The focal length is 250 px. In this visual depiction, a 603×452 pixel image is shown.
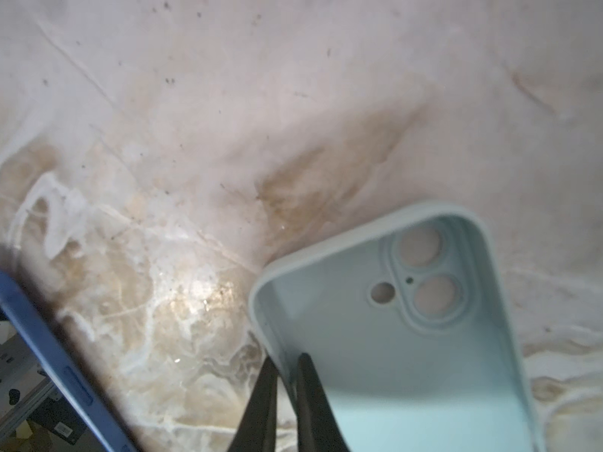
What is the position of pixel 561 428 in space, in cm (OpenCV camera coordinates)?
(9.7, 7.1, 10.0)

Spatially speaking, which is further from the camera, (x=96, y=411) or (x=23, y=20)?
(x=96, y=411)

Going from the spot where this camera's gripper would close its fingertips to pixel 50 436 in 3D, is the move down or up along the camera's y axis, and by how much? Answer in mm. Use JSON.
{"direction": "down", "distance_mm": 34}

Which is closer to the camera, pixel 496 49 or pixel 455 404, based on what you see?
pixel 496 49

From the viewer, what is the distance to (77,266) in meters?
0.09

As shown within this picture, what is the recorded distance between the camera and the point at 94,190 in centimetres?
8.4

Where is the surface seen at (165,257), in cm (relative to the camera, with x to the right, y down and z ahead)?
(-4.9, 1.1, 8.9)

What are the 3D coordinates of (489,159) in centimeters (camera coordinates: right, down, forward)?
(5.6, -1.8, 7.8)

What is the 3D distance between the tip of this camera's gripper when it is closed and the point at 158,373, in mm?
54

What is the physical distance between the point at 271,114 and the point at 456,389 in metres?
0.11

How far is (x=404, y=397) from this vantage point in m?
0.10

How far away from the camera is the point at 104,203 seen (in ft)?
0.28

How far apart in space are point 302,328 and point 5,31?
13.0 centimetres

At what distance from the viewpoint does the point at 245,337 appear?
96mm

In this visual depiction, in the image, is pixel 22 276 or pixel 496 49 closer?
pixel 496 49

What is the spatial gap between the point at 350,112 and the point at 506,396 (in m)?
0.11

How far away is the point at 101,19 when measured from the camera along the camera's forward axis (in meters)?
0.07

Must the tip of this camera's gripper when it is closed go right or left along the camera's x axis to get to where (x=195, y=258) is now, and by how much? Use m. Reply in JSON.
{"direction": "left", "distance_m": 0.032}

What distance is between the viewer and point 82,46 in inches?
2.89

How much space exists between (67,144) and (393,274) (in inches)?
4.55

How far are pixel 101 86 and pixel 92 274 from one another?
2.45 inches

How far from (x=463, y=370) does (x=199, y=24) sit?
0.14m

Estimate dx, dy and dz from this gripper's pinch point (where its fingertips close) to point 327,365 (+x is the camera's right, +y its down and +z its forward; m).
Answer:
(0.015, -0.001, 0.001)

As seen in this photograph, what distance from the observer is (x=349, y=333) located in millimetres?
92

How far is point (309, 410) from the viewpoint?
68 millimetres
